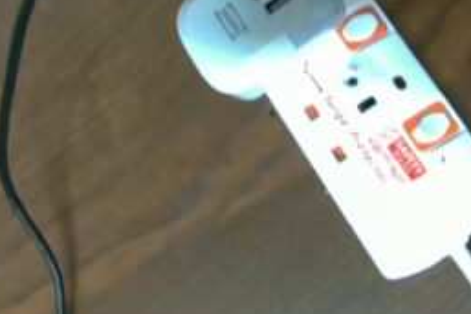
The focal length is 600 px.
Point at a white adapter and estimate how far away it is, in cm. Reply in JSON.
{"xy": [299, 44], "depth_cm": 24.3}
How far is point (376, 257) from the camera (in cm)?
25.5
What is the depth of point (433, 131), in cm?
25.6
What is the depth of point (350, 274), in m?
0.279
